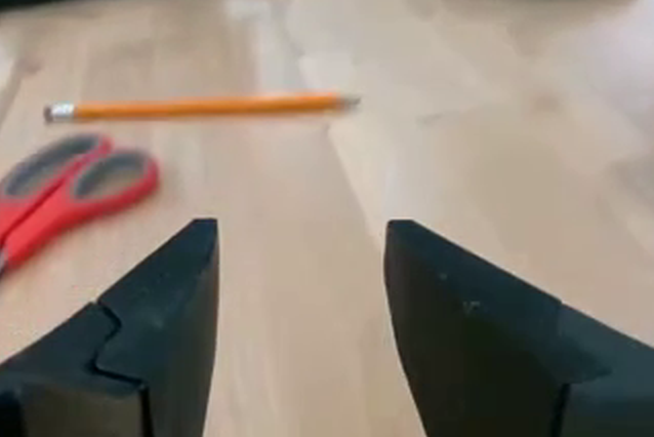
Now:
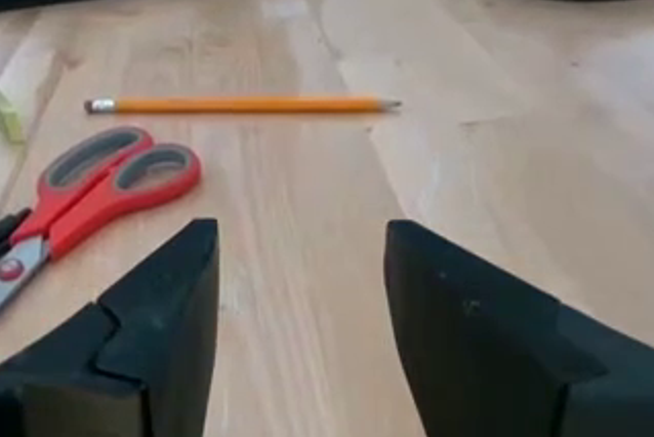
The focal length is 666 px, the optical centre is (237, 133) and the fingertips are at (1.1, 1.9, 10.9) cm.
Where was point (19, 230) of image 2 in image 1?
out of view
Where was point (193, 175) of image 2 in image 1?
[151, 179]
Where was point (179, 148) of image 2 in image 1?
[138, 152]
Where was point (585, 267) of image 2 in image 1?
[542, 261]
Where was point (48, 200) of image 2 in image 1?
[4, 210]
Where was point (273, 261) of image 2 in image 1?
[232, 263]
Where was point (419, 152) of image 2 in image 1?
[378, 148]
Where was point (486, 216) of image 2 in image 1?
[445, 211]
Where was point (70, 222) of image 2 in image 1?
[26, 232]
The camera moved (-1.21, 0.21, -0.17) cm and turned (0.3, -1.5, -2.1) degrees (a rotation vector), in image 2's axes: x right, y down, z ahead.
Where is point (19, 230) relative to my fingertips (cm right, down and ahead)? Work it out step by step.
Match in image 1: out of view, so can't triangulate
Estimated depth ≈ 29.6 cm
Right of the camera = (x - centre x) · depth / focal length = (19 - 237) · 29.6 / 666 = -9.7 cm
Down from the camera = (y - centre y) · depth / focal length = (230 - 133) · 29.6 / 666 = 4.3 cm
Offset = (right, down, depth) - fingertips = (-9.7, 4.3, 29.6) - (1.1, 1.9, 10.9) = (-10.8, 2.4, 18.7) cm
Between the fingers? no
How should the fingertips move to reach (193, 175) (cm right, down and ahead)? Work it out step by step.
Match in image 1: (151, 179)
Lens distortion: small
With the camera's turn undone = (151, 179) rotated by (-0.3, 1.5, 2.1) degrees = (167, 180)
Parallax in x = 167 - 193 = -26 px
Pixels from centre = 167 - 237 = -70 px
Depth = (focal length · move right - pixels from centre · move ahead) / parallax = (666 · (-1.21) - (-70) · (-0.17)) / (-26) = (-805.86 - 11.9) / (-26) = -817.76 / (-26) = 31.5 cm
Right of the camera = (x - centre x) · depth / focal length = (193 - 237) · 31.5 / 666 = -2.1 cm
Down from the camera = (y - centre y) · depth / focal length = (175 - 133) · 31.5 / 666 = 2.0 cm
Offset = (right, down, depth) - fingertips = (-2.1, 2.0, 31.5) - (1.1, 1.9, 10.9) = (-3.2, 0.1, 20.6) cm
Between the fingers? no
